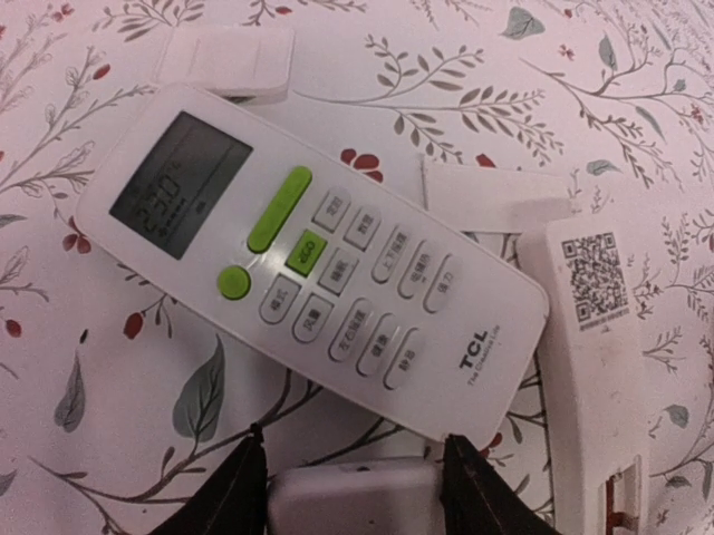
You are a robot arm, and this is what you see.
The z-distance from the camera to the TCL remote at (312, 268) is 96 mm.
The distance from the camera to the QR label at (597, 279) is 104 mm.
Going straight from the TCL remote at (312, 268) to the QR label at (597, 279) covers 88 mm.
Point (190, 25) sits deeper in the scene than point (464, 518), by 46 mm.
